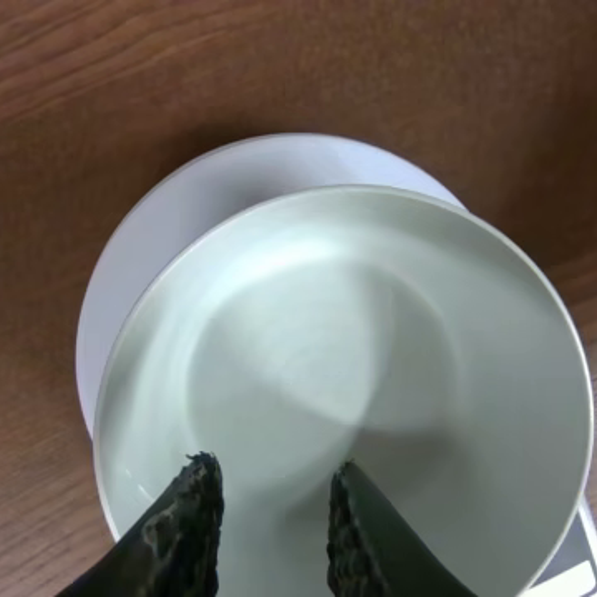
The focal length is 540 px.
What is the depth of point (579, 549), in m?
0.211
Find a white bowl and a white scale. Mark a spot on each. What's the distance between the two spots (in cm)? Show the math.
White bowl: at (349, 330), depth ≈ 17.2 cm
White scale: at (257, 168), depth ≈ 16.6 cm
Offset across the image ≈ 5.8 cm
Depth offset = 17.2 - 16.6 = 0.6 cm
Distance = √(offset across the image² + depth offset²) = √(5.8² + 0.6²) = 5.8 cm
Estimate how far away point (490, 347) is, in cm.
16.0
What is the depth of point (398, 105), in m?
0.207
